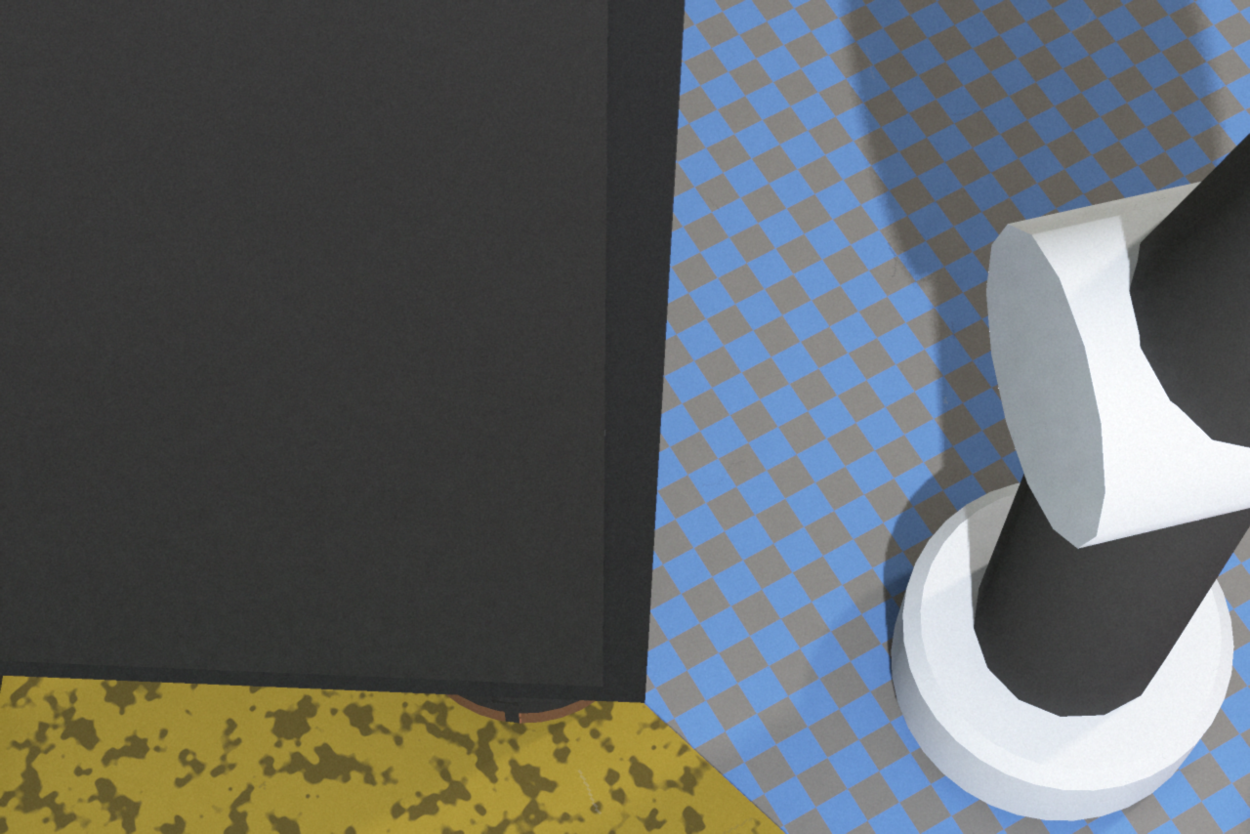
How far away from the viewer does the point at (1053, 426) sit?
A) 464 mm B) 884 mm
A
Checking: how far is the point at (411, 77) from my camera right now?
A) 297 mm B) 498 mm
A
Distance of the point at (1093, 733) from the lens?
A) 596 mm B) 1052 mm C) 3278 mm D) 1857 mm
A
